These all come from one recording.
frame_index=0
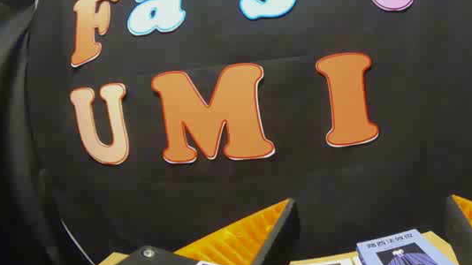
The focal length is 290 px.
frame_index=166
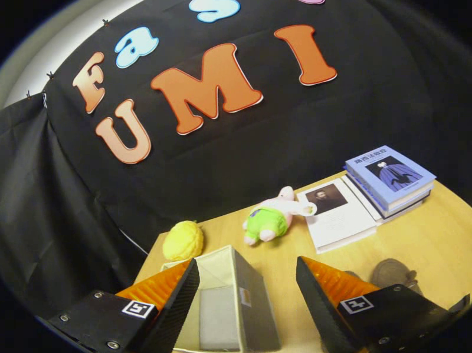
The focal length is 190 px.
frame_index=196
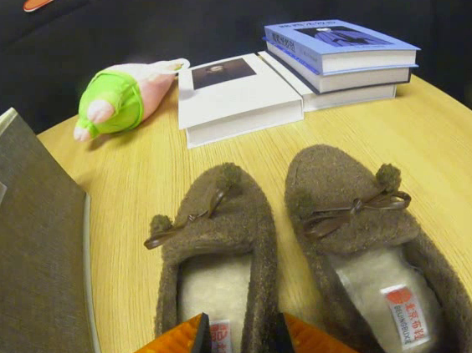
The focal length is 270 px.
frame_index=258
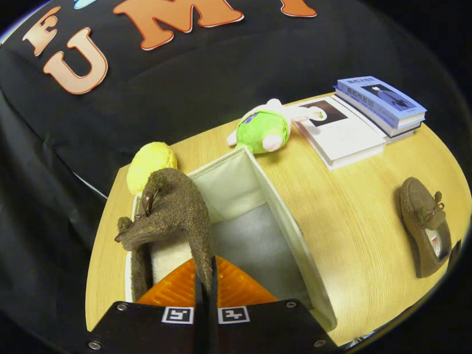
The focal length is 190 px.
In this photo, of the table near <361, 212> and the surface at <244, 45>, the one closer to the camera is the table near <361, 212>.
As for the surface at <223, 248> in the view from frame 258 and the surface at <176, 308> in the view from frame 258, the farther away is the surface at <223, 248> in the view from frame 258.
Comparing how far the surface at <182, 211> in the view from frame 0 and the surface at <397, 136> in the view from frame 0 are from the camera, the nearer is the surface at <397, 136> in the view from frame 0.
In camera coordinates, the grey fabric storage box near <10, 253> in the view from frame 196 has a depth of 5.4in.
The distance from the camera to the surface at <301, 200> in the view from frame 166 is 23.0in.
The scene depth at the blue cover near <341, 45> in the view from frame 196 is 12.2in.
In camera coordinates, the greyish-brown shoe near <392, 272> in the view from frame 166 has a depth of 8.0in.
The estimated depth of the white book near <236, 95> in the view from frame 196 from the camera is 15.1in.
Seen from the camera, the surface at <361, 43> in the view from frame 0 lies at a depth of 31.0in.
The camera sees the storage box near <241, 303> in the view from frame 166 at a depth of 8.6in.
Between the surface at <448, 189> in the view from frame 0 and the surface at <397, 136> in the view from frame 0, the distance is 11.1in.
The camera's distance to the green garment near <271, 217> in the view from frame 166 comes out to 18.5in.
